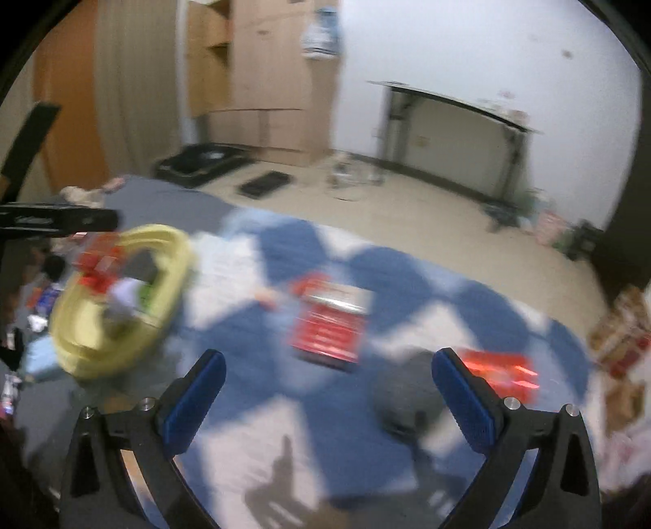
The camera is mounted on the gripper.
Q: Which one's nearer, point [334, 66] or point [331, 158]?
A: point [334, 66]
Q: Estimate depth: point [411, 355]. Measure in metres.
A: 0.19
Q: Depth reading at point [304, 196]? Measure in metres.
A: 1.46
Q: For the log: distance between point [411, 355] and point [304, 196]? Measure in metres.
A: 1.40
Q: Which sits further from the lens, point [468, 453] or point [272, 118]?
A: point [272, 118]
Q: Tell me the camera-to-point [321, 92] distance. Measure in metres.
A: 1.48
